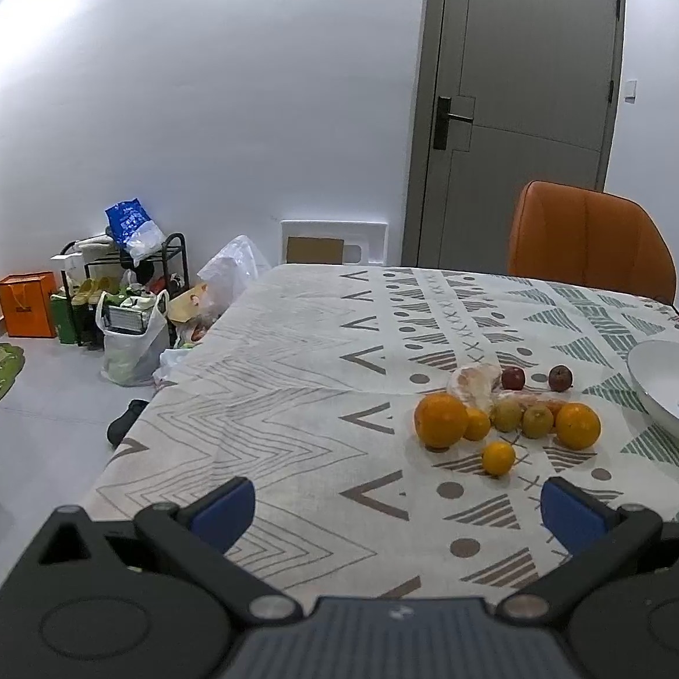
I need the width of the orange near <441, 418>.
a: 4.0 centimetres
b: 12.0 centimetres
c: 7.0 centimetres
a
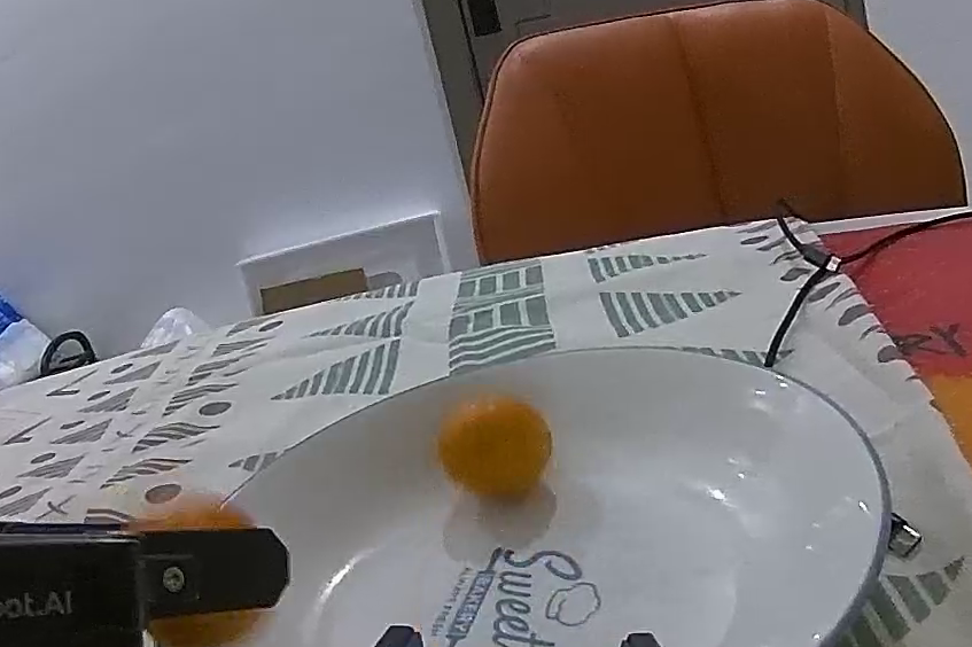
I need the width of the small orange fruit near <492, 439>.
a: 3.7 centimetres
b: 1.9 centimetres
c: 7.3 centimetres
a
